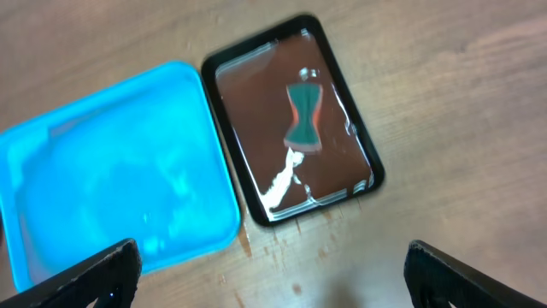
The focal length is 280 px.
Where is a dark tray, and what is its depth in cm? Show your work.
Location: (257, 112)
Edge pixels: (257, 35), (323, 207)
Size in the image = √((323 - 257)² + (207 - 35)²) = 184 px
Real size ≈ 28.4 cm
Distance from the camera = focal length · real size / size in the image = 280 · 28.4 / 184 = 43.2 cm
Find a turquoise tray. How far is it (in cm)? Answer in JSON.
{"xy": [112, 172], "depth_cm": 46.7}
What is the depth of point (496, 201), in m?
0.359
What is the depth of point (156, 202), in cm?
44.7
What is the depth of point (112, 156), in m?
0.470
